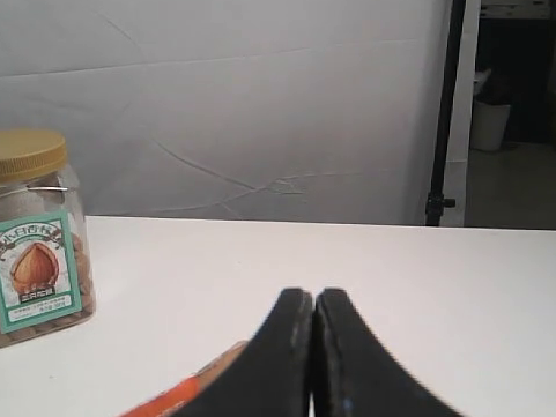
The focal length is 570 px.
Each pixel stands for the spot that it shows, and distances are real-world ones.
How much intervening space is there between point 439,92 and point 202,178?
1.381ft

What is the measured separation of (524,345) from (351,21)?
1.882 ft

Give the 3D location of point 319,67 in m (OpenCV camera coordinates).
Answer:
(0.067, -0.225, 0.905)

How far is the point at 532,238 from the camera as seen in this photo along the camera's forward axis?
26.76 inches

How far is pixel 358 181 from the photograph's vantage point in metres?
0.969

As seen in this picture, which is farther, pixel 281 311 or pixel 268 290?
pixel 268 290

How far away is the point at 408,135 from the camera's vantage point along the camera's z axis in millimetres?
930

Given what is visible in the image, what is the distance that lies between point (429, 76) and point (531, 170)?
261.2cm

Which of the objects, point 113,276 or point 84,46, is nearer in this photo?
point 113,276

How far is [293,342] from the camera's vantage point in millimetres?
92

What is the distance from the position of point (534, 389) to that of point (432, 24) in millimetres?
605

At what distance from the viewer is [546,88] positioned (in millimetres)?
3588

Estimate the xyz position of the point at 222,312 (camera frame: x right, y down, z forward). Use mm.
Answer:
(-51, 97, 535)

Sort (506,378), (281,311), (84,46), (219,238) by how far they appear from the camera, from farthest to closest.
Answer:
(84,46)
(219,238)
(506,378)
(281,311)

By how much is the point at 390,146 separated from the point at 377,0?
23.0 cm

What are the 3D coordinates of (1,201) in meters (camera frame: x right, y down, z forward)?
(-0.210, -0.005, 0.449)

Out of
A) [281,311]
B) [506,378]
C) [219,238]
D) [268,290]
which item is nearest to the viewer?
[281,311]

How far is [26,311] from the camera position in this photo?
1.597 feet

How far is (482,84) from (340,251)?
10.528 feet

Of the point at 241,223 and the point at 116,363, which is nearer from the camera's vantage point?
the point at 116,363

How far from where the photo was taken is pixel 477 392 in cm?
43.1

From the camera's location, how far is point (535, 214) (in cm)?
263.7

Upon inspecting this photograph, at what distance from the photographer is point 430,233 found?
2.277 ft
